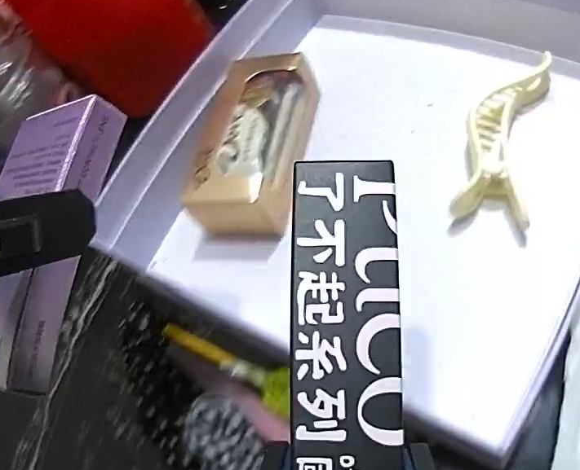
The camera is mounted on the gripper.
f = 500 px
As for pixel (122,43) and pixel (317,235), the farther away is pixel (122,43).
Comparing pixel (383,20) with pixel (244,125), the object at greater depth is pixel (383,20).
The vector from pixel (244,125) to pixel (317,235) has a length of 15.1cm.
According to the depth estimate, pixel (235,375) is 20.7cm from the camera.
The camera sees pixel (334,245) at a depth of 11.7cm.
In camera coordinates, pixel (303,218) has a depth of 11.9cm.
